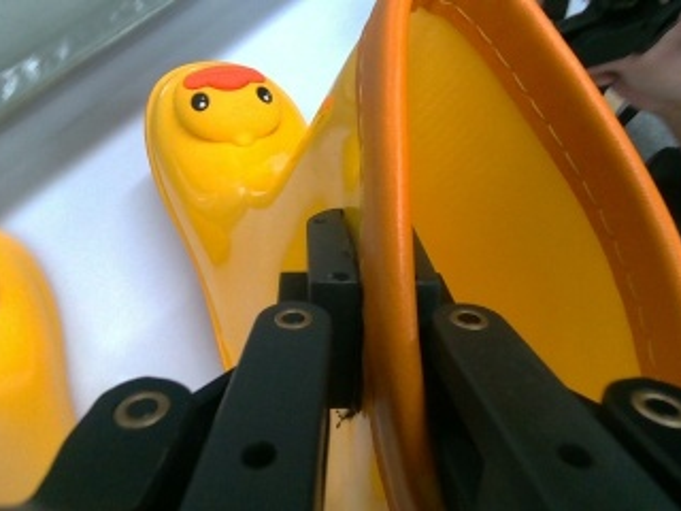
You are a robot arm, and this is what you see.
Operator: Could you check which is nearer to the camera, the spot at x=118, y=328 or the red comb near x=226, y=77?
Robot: The red comb near x=226, y=77.
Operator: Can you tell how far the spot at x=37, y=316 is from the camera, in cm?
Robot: 21.8 cm.
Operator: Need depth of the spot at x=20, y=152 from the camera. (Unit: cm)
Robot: 25.3 cm.
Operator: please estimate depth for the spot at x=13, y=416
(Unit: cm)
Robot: 20.0 cm.
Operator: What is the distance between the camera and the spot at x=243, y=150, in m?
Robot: 0.212 m.
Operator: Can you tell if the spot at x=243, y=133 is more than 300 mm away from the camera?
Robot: Nope.
